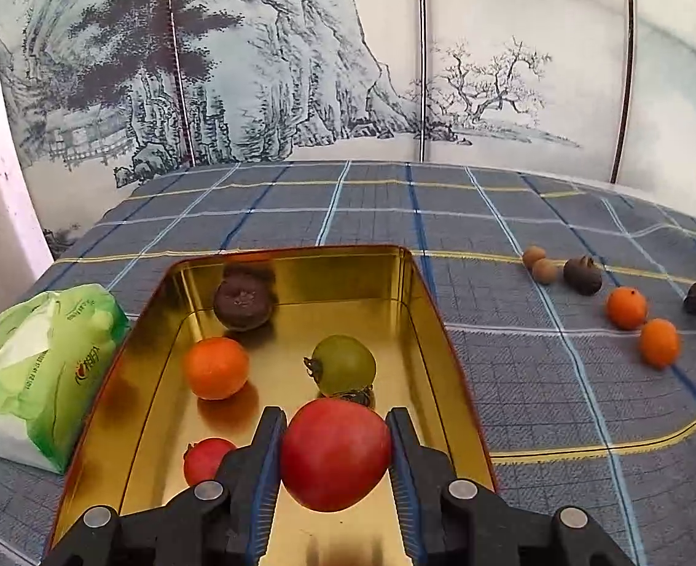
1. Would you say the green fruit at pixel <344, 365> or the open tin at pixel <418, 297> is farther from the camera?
open tin
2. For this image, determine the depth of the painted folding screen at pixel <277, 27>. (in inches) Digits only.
23.8
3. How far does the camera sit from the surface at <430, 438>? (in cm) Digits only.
18.8
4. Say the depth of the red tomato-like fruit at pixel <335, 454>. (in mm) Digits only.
91
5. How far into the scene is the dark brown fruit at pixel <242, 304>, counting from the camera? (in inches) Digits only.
10.0
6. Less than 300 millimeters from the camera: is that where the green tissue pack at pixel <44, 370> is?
Yes.
